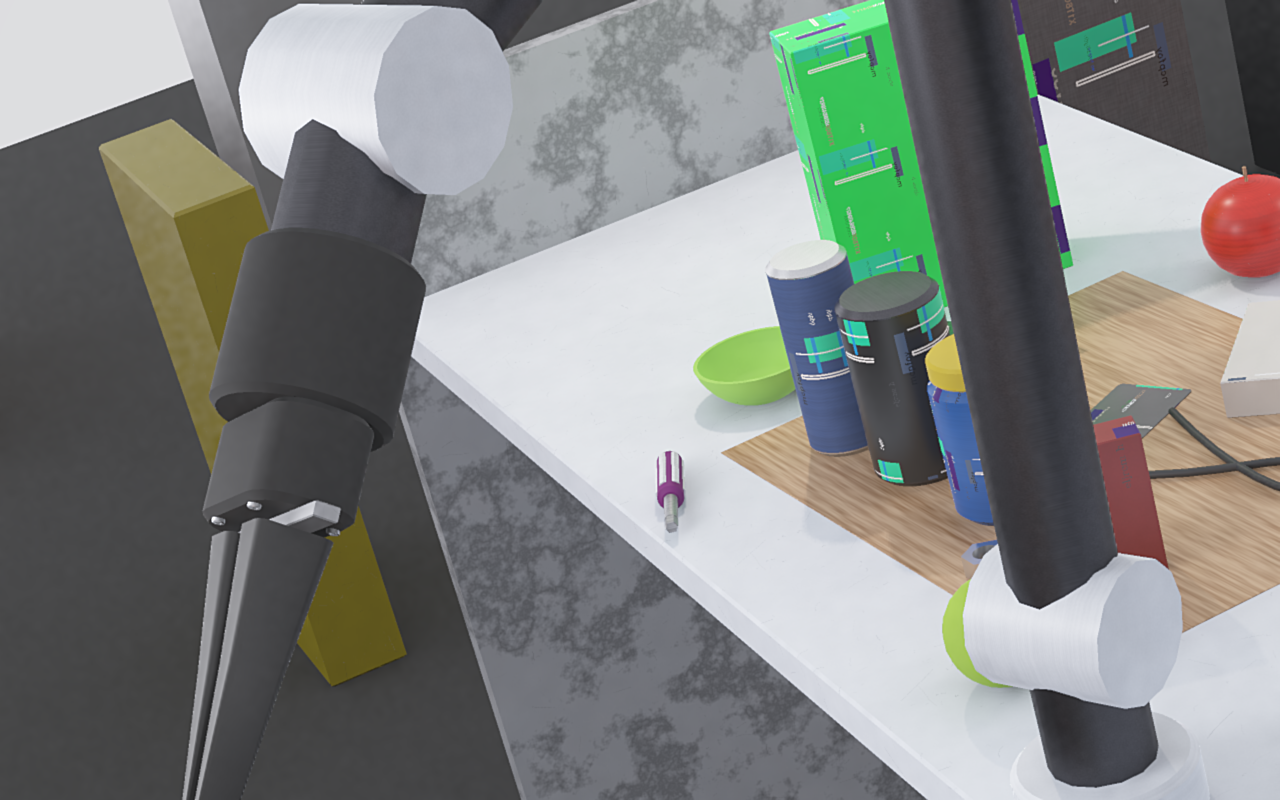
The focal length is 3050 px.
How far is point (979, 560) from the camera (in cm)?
177.0
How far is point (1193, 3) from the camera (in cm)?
505.4
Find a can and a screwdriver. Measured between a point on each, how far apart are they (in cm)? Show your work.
Can: pixel (817, 342), depth: about 193.5 cm
Screwdriver: pixel (670, 486), depth: about 195.8 cm
Offset in the image plane: about 13.1 cm
Depth offset = 195.8 - 193.5 = 2.3 cm
Straight-line distance = sqrt(offset in the image plane^2 + depth offset^2) = sqrt(13.1^2 + 2.3^2) = 13.3 cm
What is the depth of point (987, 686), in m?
1.667
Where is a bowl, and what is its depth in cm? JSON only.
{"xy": [747, 368], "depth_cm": 212.0}
